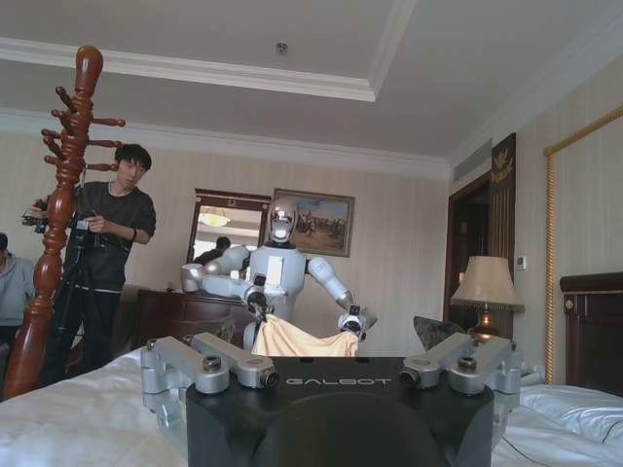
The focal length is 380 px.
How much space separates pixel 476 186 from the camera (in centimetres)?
327.9

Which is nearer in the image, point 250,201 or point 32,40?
point 32,40

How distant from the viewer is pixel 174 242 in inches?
146.23

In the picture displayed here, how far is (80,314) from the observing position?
216.4 centimetres

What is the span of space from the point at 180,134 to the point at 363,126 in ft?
6.132

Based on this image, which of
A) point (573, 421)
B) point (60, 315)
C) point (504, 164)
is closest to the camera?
point (573, 421)

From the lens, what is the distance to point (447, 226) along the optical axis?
3.840 m

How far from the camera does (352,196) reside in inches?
152.03

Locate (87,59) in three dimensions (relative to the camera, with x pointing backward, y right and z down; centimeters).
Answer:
(-140.6, -81.9, -65.9)

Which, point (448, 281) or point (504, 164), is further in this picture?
point (448, 281)

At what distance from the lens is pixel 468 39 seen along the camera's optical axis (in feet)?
7.220

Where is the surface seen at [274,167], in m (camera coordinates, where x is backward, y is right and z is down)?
(-3.884, -0.337, -0.699)

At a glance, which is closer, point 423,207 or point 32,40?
point 32,40

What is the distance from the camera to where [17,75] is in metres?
3.129

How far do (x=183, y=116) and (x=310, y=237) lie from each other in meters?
1.659

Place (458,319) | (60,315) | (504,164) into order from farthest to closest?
(458,319) → (504,164) → (60,315)

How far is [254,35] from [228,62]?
41.3cm

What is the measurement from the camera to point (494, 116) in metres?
2.978

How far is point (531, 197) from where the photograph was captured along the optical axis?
8.081 ft

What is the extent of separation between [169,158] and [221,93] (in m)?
1.098

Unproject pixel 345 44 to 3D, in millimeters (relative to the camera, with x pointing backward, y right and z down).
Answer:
(-2534, 253, -1286)

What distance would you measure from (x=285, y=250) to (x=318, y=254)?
6.103 ft

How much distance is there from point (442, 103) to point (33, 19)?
2976 mm
